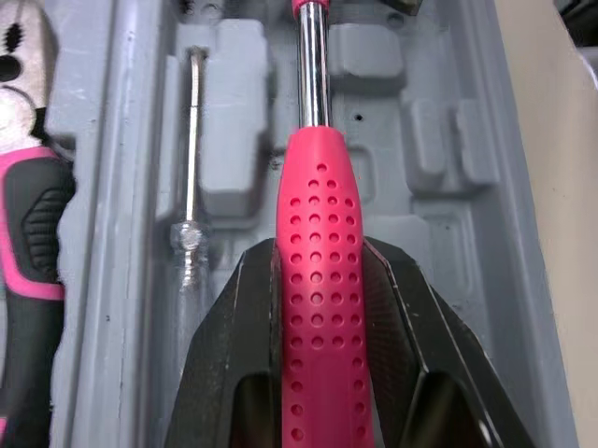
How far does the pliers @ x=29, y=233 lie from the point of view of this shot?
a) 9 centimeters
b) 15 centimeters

a)

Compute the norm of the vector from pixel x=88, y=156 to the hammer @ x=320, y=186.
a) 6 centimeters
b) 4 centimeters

a)

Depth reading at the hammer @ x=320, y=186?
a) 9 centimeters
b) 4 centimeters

a)

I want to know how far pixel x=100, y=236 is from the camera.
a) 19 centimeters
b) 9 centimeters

b)

